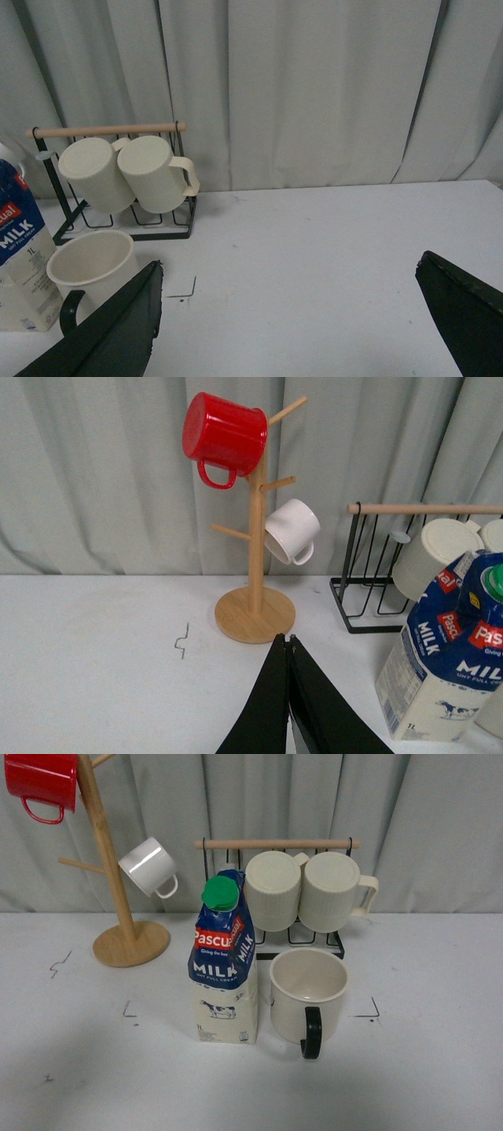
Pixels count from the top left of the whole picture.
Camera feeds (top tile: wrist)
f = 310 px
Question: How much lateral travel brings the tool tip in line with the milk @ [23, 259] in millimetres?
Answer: 258 mm left.

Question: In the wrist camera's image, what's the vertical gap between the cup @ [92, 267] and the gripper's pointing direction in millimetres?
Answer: 225 mm down.

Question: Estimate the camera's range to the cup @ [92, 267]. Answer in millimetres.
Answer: 414 mm.

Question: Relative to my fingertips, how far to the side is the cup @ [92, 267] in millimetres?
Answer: 221 mm left.

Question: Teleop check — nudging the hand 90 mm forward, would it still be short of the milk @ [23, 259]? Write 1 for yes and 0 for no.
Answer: 1

